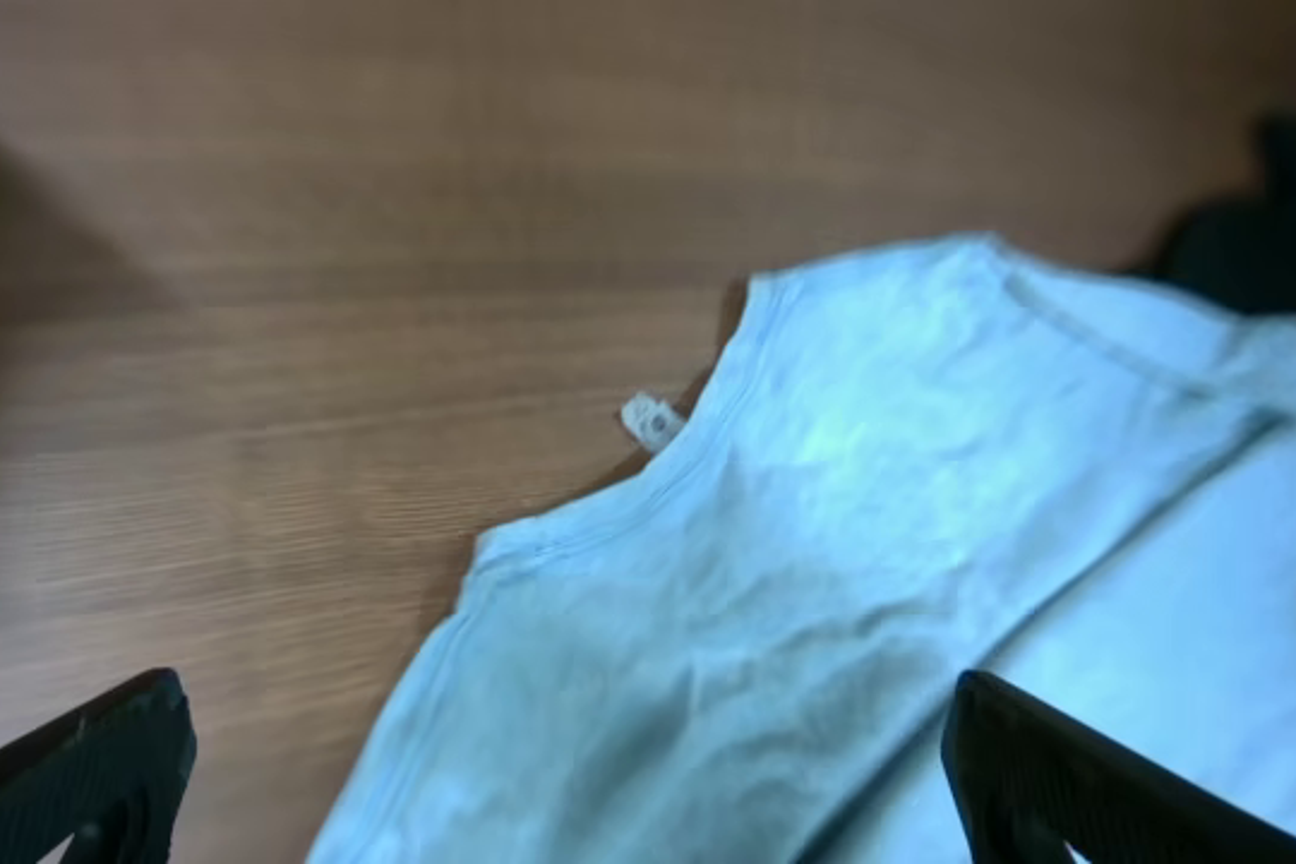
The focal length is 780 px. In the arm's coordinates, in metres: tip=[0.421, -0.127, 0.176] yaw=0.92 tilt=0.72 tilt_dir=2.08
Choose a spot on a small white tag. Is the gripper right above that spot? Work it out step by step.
Small white tag: at (651, 418)
Going straight down, the gripper lands at: (392, 627)
Offset right in the picture ~ 0.098 m
Offset up in the picture ~ 0.082 m
Picture right, in the arm's axes = (cos(yaw), sin(yaw)) = (cos(0.92), sin(0.92)) = (0.606, 0.796)
Picture up, in the arm's axes = (-sin(yaw), cos(yaw)) = (-0.796, 0.606)
Move = offset right * picture right + offset up * picture up = 0.098 * (0.606, 0.796) + 0.082 * (-0.796, 0.606) = (-0.006, 0.128) m
Goal = tip + move = (0.421, -0.127) + (-0.006, 0.128) = (0.415, 0.001) m
Length of the move = sqrt((-0.006)**2 + 0.128**2) = 0.128 m
Lined up (within 0.02 m)? 0.128 >= 0.02, so no
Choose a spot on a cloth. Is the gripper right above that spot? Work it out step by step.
Cloth: at (678, 682)
Going straight down, the gripper lands at: (392, 627)
Offset right in the picture ~ 0.110 m
Offset up in the picture ~ -0.022 m
Picture right, in the arm's axes = (cos(yaw), sin(yaw)) = (cos(0.92), sin(0.92)) = (0.606, 0.796)
Picture up, in the arm's axes = (-sin(yaw), cos(yaw)) = (-0.796, 0.606)
Move = offset right * picture right + offset up * picture up = 0.110 * (0.606, 0.796) + (-0.022) * (-0.796, 0.606) = (0.084, 0.074) m
Goal = tip + move = (0.421, -0.127) + (0.084, 0.074) = (0.505, -0.053) m
Length of the move = sqrt(0.084**2 + 0.074**2) = 0.112 m
Lined up (within 0.02 m)? 0.112 >= 0.02, so no
